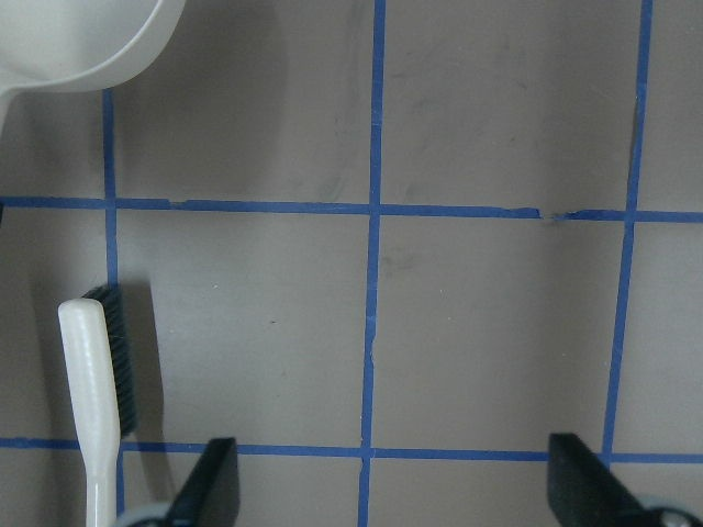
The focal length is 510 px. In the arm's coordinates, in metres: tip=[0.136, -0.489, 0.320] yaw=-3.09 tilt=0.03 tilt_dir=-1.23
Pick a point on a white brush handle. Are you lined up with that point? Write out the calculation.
White brush handle: pixel (81, 315)
Where the gripper would land: (370, 302)
Error right in the image: about -0.243 m
Error up in the image: about 0.002 m
Image right, in the arm's axes = (cos(yaw), sin(yaw)) = (cos(-3.09), sin(-3.09)) = (-0.999, -0.052)
Image up, in the arm's axes = (-sin(yaw), cos(yaw)) = (0.052, -0.999)
Move = error right * image right + error up * image up = -0.243 * (-0.999, -0.052) + 0.002 * (0.052, -0.999) = (0.243, 0.011) m
New position = tip + move = (0.136, -0.489) + (0.243, 0.011) = (0.379, -0.478) m
Distance to move = sqrt(0.243^2 + 0.011^2) = 0.243 m
Lined up (within 0.02 m)? 0.243 >= 0.02, so no
